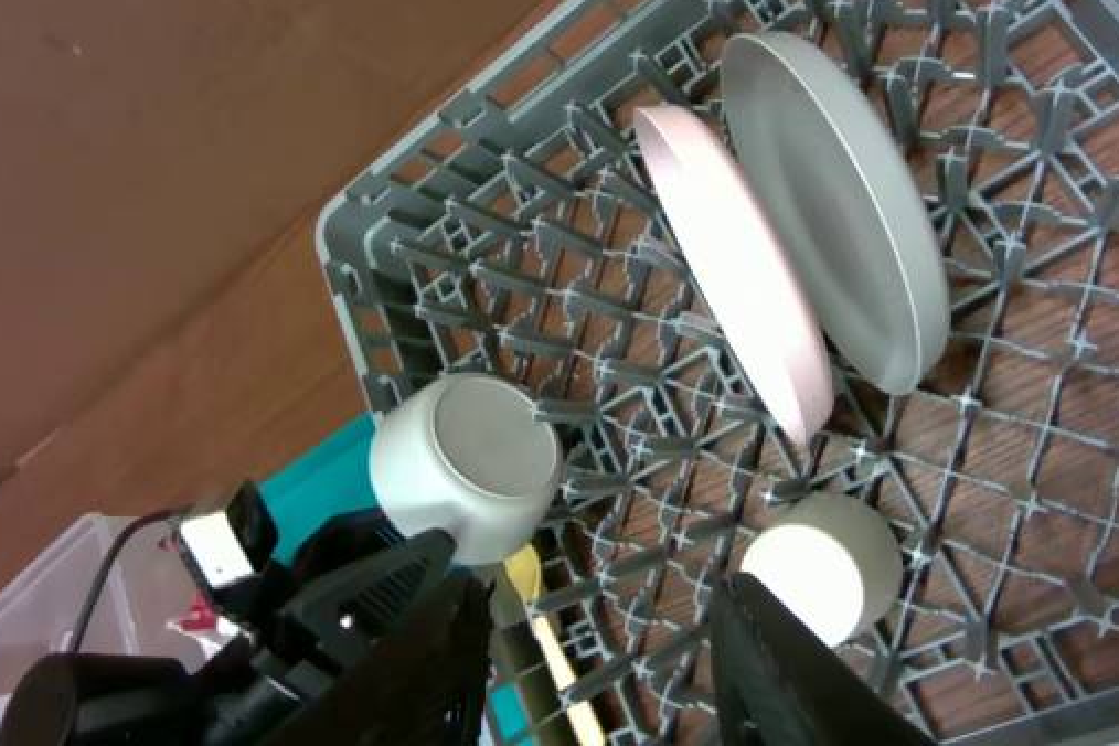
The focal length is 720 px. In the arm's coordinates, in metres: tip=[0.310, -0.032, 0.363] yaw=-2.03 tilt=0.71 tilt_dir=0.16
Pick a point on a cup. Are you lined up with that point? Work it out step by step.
Cup: pixel (466, 457)
Going straight down, the gripper lands at: (876, 478)
Offset right in the picture ~ -0.201 m
Offset up in the picture ~ 0.011 m
Picture right, in the arm's axes = (cos(yaw), sin(yaw)) = (cos(-2.03), sin(-2.03)) = (-0.443, -0.896)
Picture up, in the arm's axes = (-sin(yaw), cos(yaw)) = (0.896, -0.443)
Move = offset right * picture right + offset up * picture up = -0.201 * (-0.443, -0.896) + 0.011 * (0.896, -0.443) = (0.099, 0.175) m
New position = tip + move = (0.310, -0.032) + (0.099, 0.175) = (0.409, 0.143) m
Length of the move = sqrt(0.099**2 + 0.175**2) = 0.201 m
Lined up (within 0.02 m)? 0.201 >= 0.02, so no
